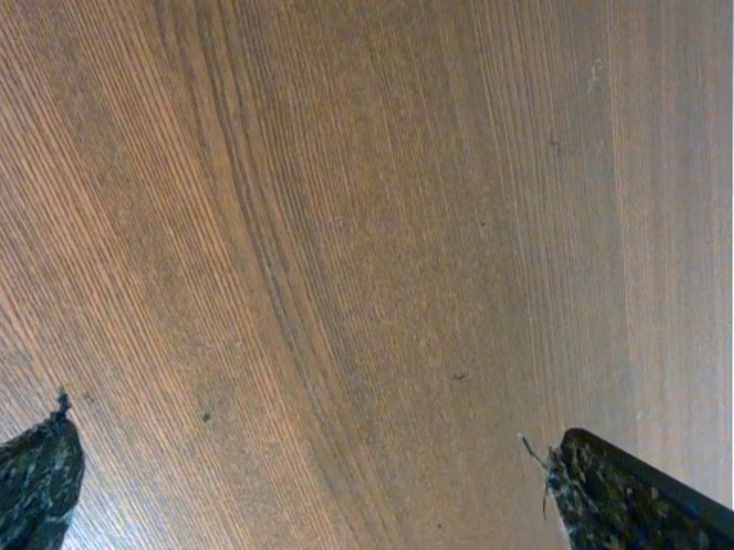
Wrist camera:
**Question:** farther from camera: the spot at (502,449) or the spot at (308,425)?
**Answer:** the spot at (502,449)

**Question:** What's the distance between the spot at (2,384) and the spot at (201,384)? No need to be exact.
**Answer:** approx. 0.09 m

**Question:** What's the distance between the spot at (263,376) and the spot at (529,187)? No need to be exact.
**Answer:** approx. 0.21 m

